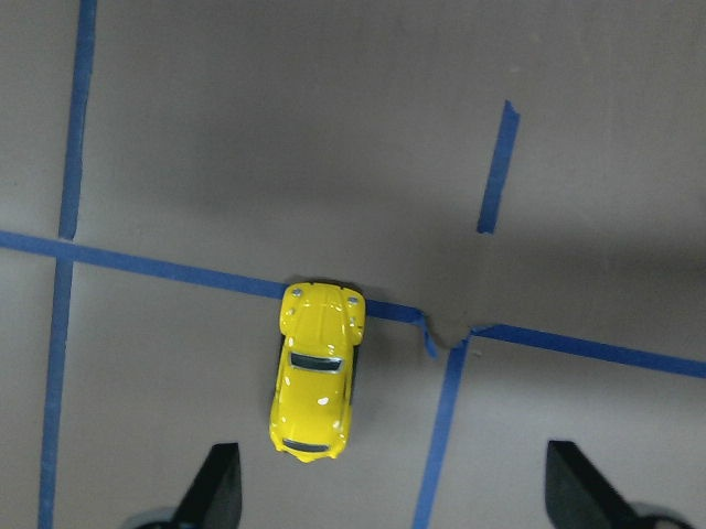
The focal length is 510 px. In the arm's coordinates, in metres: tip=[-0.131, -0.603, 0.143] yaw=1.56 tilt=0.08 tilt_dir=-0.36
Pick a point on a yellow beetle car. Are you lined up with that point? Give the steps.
Yellow beetle car: at (317, 369)
Where the gripper would land: (383, 317)
Offset right in the picture ~ -0.037 m
Offset up in the picture ~ -0.019 m
Picture right, in the arm's axes = (cos(yaw), sin(yaw)) = (cos(1.56), sin(1.56)) = (0.011, 1.000)
Picture up, in the arm's axes = (-sin(yaw), cos(yaw)) = (-1.000, 0.011)
Move = offset right * picture right + offset up * picture up = -0.037 * (0.011, 1.000) + (-0.019) * (-1.000, 0.011) = (0.019, -0.037) m
New position = tip + move = (-0.131, -0.603) + (0.019, -0.037) = (-0.112, -0.640) m
Distance to move = sqrt(0.019**2 + (-0.037)**2) = 0.042 m
Lined up (within 0.02 m)? 0.042 >= 0.02, so no
